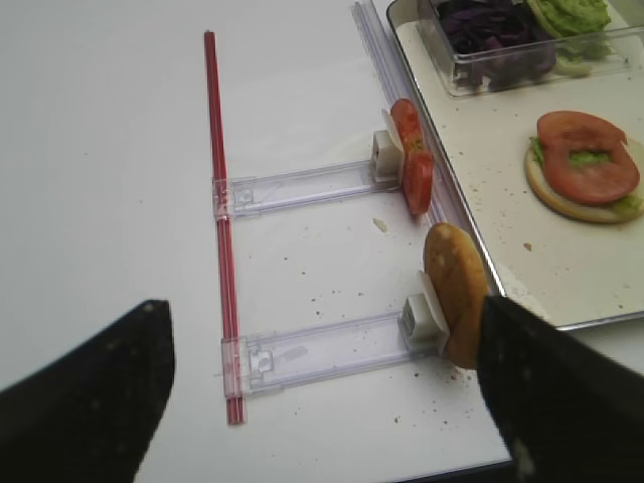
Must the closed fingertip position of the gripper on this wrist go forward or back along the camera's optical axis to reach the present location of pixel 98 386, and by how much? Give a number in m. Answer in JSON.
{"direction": "back", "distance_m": 0.036}

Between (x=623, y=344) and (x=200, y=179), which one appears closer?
(x=623, y=344)

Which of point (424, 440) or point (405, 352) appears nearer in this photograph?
point (424, 440)

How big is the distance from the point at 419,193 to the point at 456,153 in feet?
0.296

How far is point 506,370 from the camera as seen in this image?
10.4cm

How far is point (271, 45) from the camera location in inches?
20.25

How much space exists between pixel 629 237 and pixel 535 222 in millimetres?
65

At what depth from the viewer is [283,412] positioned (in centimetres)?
31.2

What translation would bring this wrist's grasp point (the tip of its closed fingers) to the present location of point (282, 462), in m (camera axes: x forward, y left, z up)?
(0.175, 0.026, -0.118)

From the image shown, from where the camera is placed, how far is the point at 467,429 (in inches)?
11.89

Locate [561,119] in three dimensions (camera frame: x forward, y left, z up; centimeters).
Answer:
(39.8, -19.1, 7.9)

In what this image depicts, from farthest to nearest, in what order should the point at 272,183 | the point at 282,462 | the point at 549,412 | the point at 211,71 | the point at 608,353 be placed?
the point at 211,71 → the point at 272,183 → the point at 608,353 → the point at 282,462 → the point at 549,412

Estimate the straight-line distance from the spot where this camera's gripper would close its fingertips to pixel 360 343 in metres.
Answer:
0.222

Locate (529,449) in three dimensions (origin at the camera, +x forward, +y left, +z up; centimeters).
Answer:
(9.6, -4.0, -4.5)

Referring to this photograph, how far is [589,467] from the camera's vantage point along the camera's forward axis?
0.246ft

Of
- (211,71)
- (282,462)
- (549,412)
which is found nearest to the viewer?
(549,412)

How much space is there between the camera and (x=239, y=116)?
45.9cm

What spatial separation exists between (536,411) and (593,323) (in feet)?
0.855

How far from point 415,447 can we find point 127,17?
1.702 feet

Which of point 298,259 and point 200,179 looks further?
point 200,179

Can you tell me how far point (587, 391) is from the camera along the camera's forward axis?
7.6 centimetres

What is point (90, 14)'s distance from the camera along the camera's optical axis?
0.560 meters

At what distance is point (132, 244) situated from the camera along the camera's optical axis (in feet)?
1.270

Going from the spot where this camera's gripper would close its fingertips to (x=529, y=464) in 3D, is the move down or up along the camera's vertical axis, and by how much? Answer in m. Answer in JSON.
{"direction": "down", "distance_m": 0.020}

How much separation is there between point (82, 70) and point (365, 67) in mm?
288

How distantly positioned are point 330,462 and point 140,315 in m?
0.230

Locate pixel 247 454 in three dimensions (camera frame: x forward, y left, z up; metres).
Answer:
(0.300, 0.046, -0.143)
